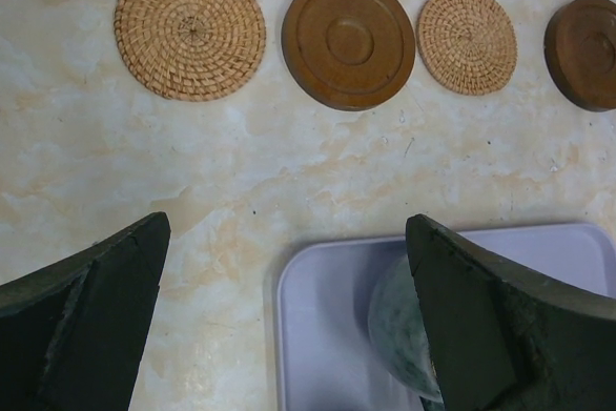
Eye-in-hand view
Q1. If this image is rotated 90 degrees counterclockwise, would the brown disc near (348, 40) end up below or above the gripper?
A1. Above

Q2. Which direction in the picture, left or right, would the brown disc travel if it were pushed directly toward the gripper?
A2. Left

